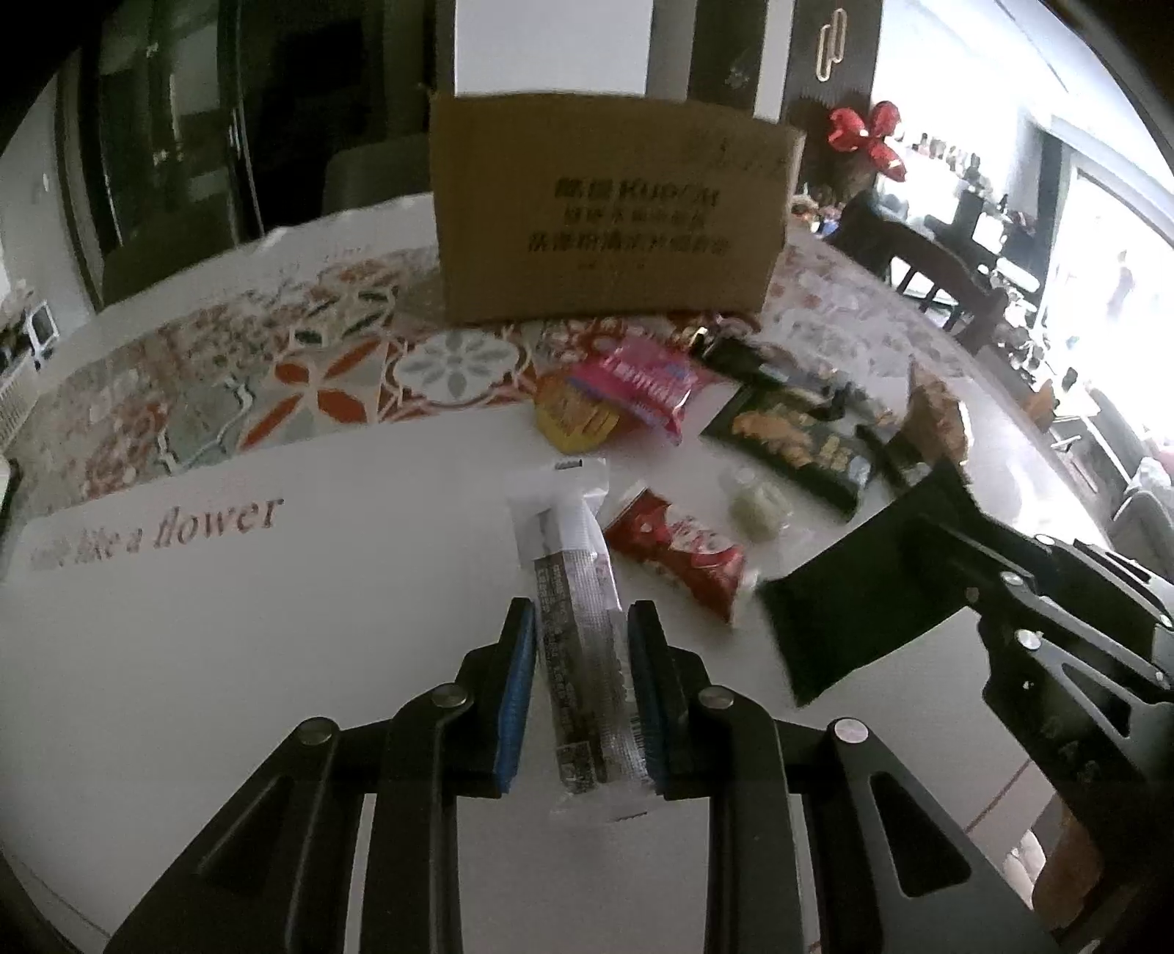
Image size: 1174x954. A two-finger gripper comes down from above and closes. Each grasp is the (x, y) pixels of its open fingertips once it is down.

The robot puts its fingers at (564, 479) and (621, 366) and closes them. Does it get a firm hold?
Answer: No

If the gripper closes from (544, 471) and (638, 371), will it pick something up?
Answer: No

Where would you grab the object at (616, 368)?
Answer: [[523, 394], [701, 419]]

